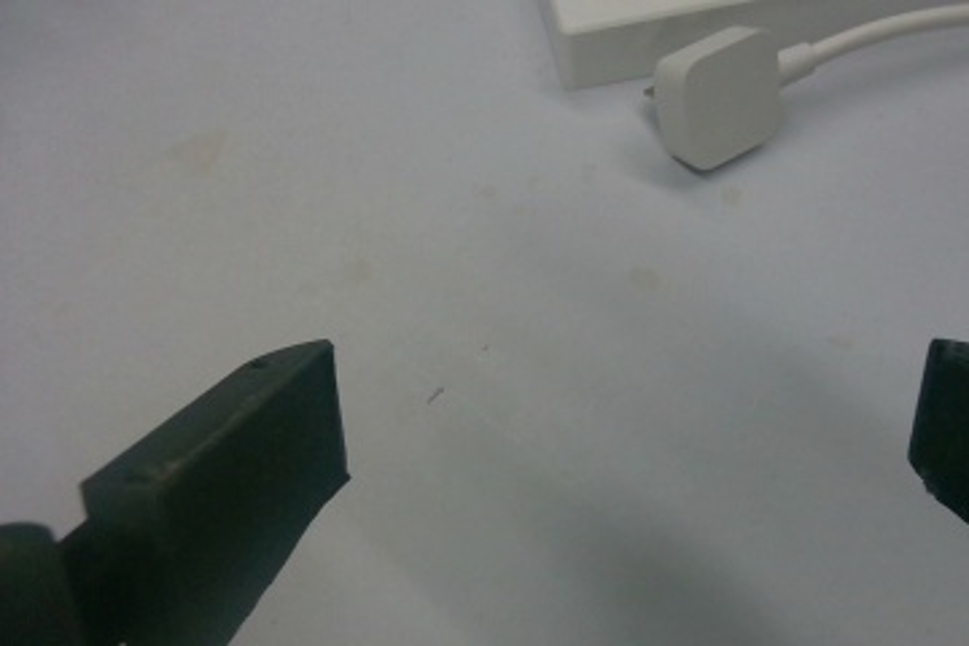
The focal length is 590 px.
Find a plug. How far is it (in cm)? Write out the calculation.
Location: (714, 92)
Endpoints: (659, 125), (780, 72)
Span in the image = √((780 - 659)² + (125 - 72)²) = 132 px
True span ≈ 4.0 cm
Distance from the camera = focal length × true span / span in the image = 590 × 4.0 / 132 = 17.9 cm
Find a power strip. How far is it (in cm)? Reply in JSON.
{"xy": [612, 33], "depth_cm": 20.0}
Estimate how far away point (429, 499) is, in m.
0.150
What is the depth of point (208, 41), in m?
0.243
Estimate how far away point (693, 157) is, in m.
0.184
